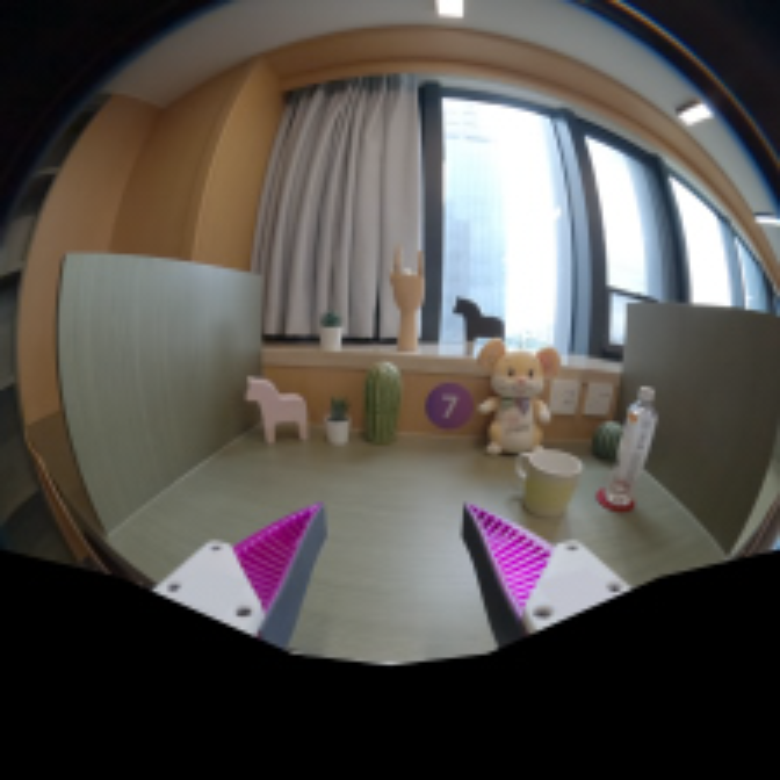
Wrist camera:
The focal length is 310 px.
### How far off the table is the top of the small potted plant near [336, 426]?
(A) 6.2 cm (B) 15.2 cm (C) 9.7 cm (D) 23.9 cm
C

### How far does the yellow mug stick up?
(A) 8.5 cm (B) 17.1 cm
A

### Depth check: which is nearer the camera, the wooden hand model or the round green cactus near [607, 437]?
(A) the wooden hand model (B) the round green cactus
B

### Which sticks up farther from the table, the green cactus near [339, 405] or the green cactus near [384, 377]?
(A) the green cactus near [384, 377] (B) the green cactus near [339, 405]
A

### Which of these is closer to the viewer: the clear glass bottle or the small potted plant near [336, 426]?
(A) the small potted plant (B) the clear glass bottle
B

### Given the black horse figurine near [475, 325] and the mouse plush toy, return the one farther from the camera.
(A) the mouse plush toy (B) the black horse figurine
B

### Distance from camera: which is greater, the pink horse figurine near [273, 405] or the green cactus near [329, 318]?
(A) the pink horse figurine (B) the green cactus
B

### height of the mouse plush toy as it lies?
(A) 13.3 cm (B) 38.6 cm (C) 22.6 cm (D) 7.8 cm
C

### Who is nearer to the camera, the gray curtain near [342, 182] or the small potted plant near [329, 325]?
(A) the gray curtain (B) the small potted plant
B

